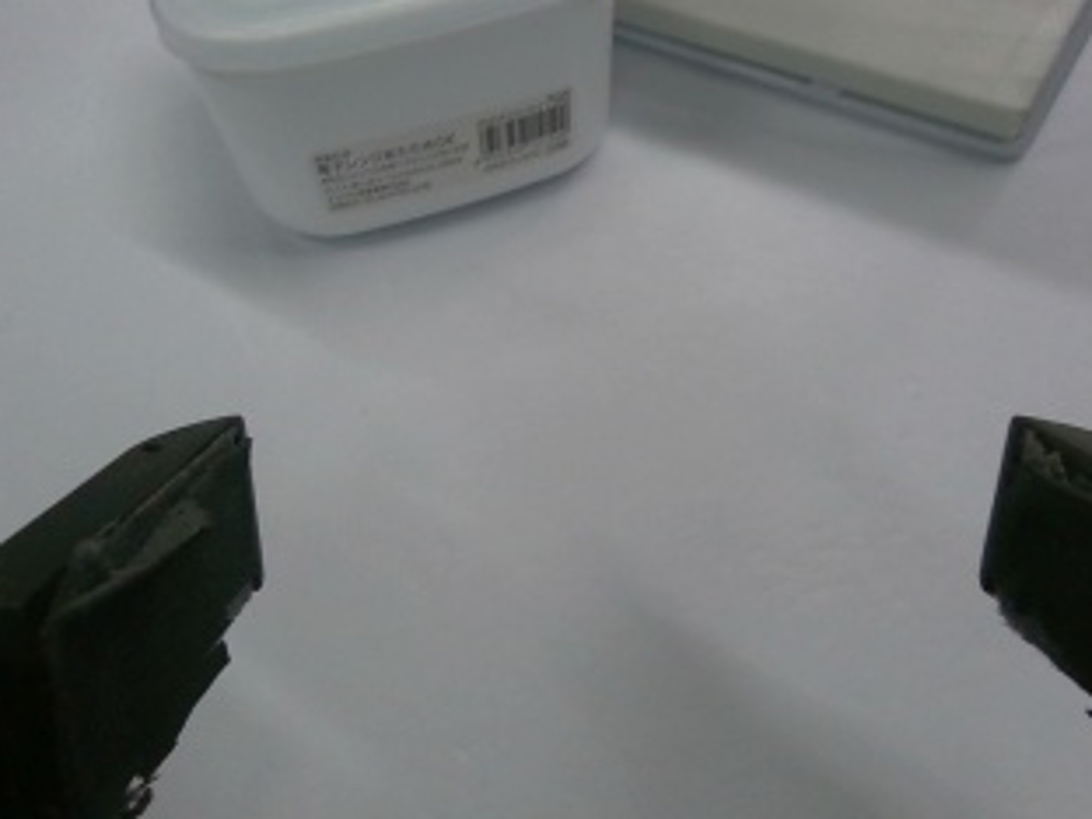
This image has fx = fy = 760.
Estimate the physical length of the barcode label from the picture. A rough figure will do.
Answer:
69 mm
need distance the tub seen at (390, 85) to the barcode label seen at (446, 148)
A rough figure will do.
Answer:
24 mm
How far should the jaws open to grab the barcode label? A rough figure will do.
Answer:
15 mm
